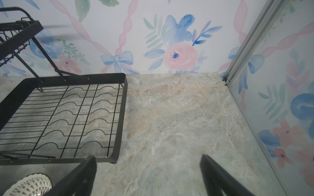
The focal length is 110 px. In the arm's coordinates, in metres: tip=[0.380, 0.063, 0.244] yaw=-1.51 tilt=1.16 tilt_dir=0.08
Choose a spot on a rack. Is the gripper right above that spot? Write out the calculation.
Rack: at (121, 119)
Going straight down, the gripper lands at: (151, 183)
Offset right in the image ~ -0.087 m
Offset up in the image ~ 0.147 m
Image right, in the arm's axes = (cos(yaw), sin(yaw)) = (cos(-1.51), sin(-1.51)) = (0.061, -0.998)
Image up, in the arm's axes = (-sin(yaw), cos(yaw)) = (0.998, 0.061)
Move = offset right * image right + offset up * image up = -0.087 * (0.061, -0.998) + 0.147 * (0.998, 0.061) = (0.141, 0.096) m
New position = tip + move = (0.380, 0.063) + (0.141, 0.096) = (0.521, 0.159) m
Distance to move = sqrt(0.141**2 + 0.096**2) = 0.171 m
Lined up (within 0.02 m)? 0.171 >= 0.02, so no
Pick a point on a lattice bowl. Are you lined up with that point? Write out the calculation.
Lattice bowl: at (28, 184)
Going straight down, the gripper lands at: (151, 183)
Offset right in the image ~ -0.283 m
Offset up in the image ~ -0.003 m
Image right, in the arm's axes = (cos(yaw), sin(yaw)) = (cos(-1.51), sin(-1.51)) = (0.061, -0.998)
Image up, in the arm's axes = (-sin(yaw), cos(yaw)) = (0.998, 0.061)
Move = offset right * image right + offset up * image up = -0.283 * (0.061, -0.998) + (-0.003) * (0.998, 0.061) = (-0.020, 0.282) m
New position = tip + move = (0.380, 0.063) + (-0.020, 0.282) = (0.360, 0.345) m
Distance to move = sqrt((-0.020)**2 + 0.282**2) = 0.283 m
Lined up (within 0.02 m)? 0.283 >= 0.02, so no
